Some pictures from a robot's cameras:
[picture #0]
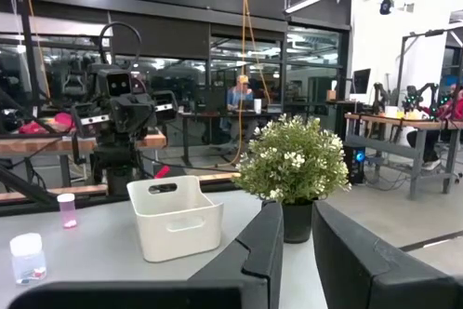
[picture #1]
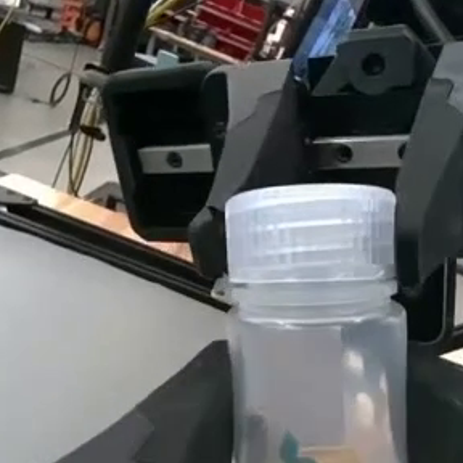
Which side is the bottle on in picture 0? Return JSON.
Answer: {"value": "left"}
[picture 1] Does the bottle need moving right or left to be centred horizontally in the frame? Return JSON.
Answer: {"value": "left"}
